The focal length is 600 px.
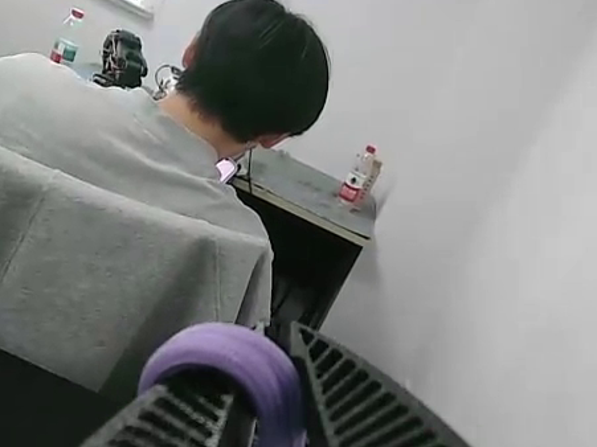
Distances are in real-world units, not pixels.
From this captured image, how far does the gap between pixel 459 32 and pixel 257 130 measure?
1768 mm

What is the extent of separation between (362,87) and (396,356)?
1116mm

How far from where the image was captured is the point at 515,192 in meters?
1.552

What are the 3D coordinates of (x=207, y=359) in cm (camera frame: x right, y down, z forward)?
(-1.7, 2.5, 11.1)

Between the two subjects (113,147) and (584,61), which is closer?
(113,147)

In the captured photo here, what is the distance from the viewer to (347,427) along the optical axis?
0.097 m

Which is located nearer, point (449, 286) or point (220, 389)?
point (220, 389)

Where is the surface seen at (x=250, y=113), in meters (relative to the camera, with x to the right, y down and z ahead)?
(-0.061, -0.143, 0.779)

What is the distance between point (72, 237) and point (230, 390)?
0.578 metres

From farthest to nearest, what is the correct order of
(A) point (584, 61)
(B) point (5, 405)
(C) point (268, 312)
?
(A) point (584, 61) > (C) point (268, 312) > (B) point (5, 405)

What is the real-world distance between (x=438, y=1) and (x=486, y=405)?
165.3cm

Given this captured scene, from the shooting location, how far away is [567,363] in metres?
0.983

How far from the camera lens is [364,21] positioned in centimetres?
237.0

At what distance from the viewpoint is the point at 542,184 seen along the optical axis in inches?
56.01

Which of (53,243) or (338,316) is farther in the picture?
(338,316)

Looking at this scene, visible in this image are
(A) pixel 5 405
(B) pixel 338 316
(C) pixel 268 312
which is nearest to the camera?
(A) pixel 5 405

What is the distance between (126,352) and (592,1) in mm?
1585

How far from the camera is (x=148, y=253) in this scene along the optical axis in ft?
2.204

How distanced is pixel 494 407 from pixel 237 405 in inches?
45.68

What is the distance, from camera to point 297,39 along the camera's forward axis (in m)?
0.772

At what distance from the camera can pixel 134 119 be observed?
2.456 feet

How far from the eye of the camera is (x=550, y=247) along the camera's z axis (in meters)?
1.229

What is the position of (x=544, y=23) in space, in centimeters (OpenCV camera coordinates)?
(80.3, -65.4, 194.5)
